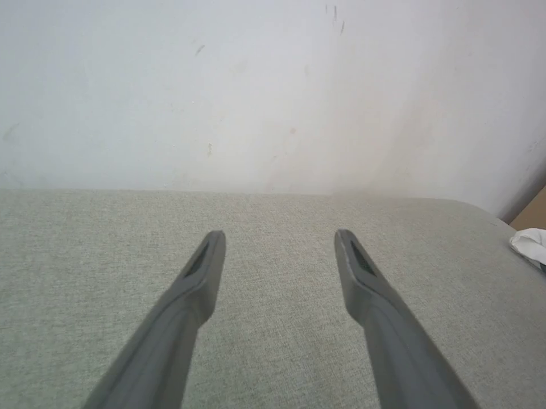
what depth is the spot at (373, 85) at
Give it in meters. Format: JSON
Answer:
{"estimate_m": 0.441}
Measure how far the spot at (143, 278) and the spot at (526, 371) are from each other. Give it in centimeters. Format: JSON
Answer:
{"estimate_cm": 27.7}
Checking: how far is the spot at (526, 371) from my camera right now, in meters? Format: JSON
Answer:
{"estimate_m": 0.185}
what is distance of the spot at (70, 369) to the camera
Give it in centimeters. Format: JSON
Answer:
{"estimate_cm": 13.6}
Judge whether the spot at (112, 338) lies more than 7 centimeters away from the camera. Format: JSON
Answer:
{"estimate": true}
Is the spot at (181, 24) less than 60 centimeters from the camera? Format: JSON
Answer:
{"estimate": true}
